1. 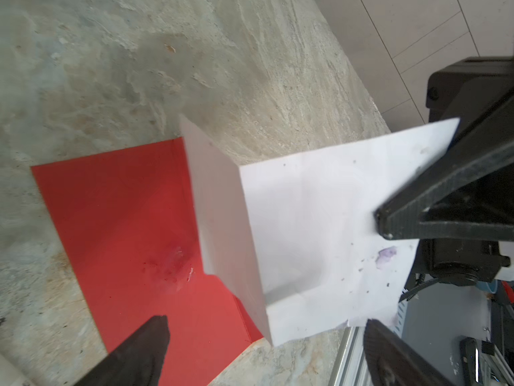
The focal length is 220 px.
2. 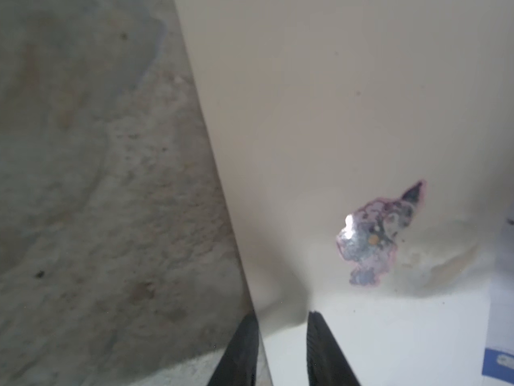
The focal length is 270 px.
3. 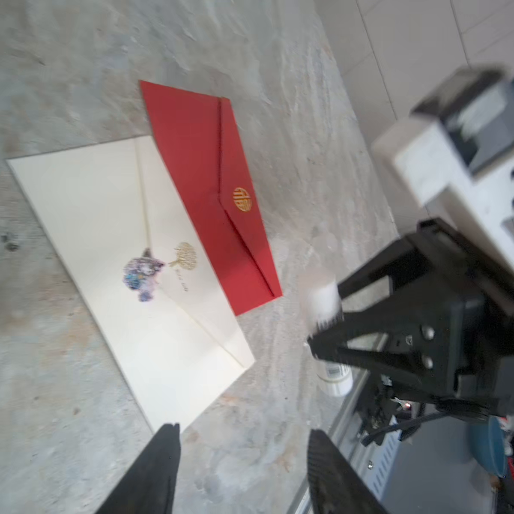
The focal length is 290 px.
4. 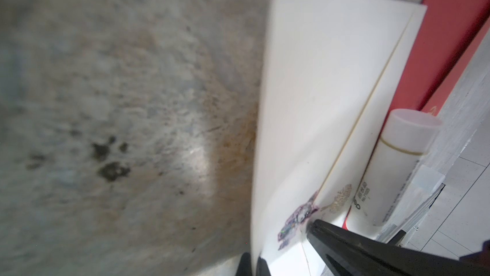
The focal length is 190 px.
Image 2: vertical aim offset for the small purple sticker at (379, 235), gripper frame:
Up: 1.0 inches.
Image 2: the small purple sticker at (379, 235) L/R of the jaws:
Right.
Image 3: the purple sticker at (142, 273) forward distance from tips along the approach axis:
5.8 inches.
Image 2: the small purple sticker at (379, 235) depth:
3.8 inches.
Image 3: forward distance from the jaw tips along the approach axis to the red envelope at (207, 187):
9.2 inches.
